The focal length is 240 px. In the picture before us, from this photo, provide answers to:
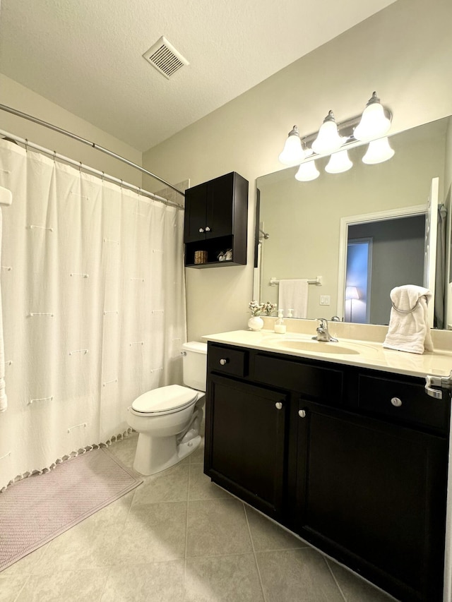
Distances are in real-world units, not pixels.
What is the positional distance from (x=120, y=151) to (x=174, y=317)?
183cm

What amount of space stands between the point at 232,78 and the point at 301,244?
52.9 inches

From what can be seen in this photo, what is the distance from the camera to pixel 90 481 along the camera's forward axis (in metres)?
1.41

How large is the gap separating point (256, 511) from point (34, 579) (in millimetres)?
958

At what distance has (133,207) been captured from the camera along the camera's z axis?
1879mm

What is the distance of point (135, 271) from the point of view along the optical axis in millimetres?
1914

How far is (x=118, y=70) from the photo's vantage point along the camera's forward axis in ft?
5.59

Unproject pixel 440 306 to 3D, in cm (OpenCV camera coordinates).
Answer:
(104, 3, 116)

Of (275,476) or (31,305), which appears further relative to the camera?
(31,305)

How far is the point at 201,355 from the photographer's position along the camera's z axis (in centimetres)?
182

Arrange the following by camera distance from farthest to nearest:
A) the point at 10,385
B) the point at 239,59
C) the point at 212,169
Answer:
the point at 212,169 → the point at 239,59 → the point at 10,385

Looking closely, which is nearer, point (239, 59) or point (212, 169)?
point (239, 59)

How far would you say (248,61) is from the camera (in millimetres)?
1615

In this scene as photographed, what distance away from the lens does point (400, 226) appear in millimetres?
1254

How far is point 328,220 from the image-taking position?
149 cm

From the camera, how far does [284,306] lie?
1664 millimetres

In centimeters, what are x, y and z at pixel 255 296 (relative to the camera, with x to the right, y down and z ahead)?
(22, -4, 179)

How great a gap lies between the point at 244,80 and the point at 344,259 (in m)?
1.53

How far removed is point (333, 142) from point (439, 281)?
956 mm

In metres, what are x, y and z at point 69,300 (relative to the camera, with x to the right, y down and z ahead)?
(-1.01, 0.00, 1.55)

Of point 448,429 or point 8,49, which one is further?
point 8,49

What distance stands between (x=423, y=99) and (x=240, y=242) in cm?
120

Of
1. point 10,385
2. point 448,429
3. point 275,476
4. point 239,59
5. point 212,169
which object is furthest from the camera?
point 212,169
